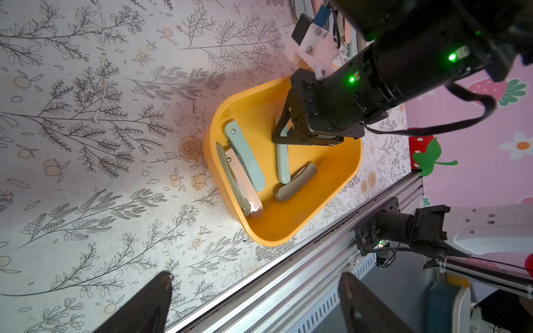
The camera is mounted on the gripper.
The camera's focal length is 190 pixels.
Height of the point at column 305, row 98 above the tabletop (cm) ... 9.7
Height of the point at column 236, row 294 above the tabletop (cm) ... 0.0
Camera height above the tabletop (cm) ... 23.4
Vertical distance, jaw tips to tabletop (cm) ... 15.4
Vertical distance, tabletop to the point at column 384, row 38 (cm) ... 16.3
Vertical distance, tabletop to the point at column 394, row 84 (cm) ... 16.8
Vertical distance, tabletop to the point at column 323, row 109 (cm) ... 10.3
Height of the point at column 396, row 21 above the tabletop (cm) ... 17.4
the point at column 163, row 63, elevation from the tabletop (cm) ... 0.0
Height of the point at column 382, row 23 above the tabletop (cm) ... 16.7
